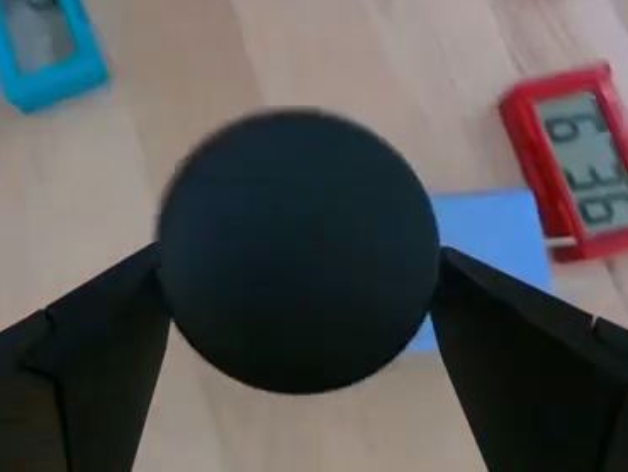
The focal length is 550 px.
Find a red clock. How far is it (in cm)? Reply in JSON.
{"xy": [584, 160], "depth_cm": 18.1}
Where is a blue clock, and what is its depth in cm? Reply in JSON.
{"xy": [36, 28], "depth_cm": 19.6}
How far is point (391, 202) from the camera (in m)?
0.09
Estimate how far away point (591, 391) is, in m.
0.06
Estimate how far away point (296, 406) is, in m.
0.17
